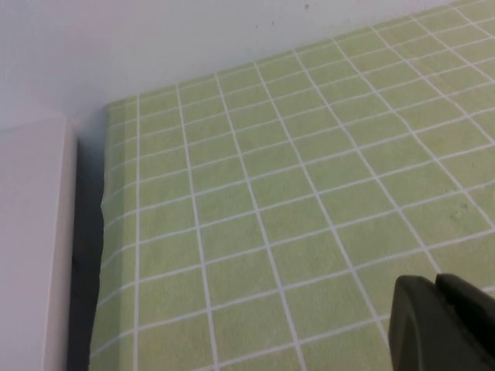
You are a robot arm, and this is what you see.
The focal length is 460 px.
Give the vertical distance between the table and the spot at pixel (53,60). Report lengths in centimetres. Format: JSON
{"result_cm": 6.9}

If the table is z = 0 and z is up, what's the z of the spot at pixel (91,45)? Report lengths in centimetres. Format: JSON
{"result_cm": 7.2}

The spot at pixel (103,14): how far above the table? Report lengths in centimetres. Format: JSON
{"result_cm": 10.0}

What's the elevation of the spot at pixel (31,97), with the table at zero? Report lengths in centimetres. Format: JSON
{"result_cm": 3.5}

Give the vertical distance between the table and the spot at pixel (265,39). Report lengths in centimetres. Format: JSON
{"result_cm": 1.9}

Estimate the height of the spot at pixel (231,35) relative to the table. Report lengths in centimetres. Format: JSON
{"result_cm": 3.6}

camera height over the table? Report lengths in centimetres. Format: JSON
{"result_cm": 25.0}

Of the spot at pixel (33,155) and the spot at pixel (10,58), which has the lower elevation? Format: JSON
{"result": "spot at pixel (33,155)"}

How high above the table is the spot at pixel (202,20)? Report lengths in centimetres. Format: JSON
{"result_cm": 6.3}

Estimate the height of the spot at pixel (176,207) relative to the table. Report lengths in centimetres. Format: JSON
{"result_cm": 0.0}

